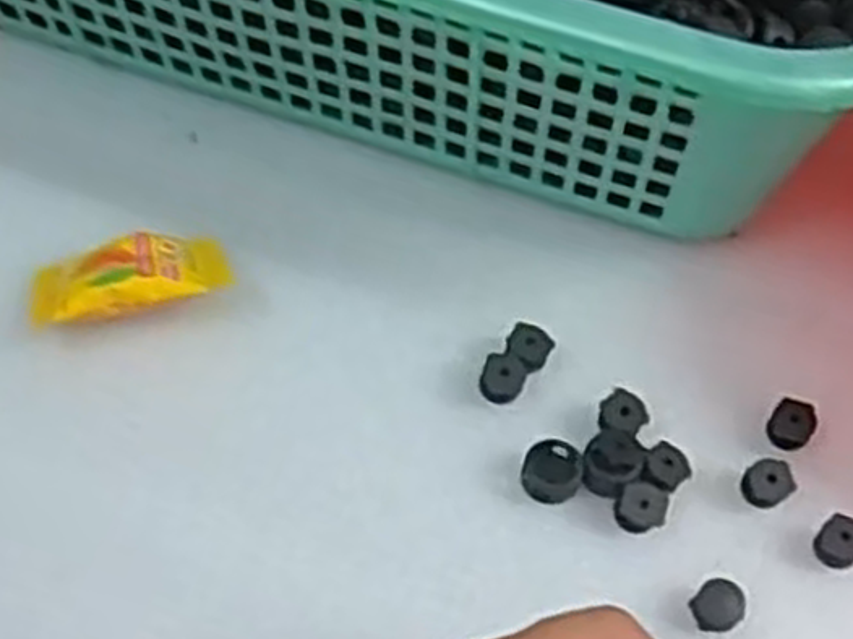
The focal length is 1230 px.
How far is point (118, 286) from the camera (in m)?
0.367
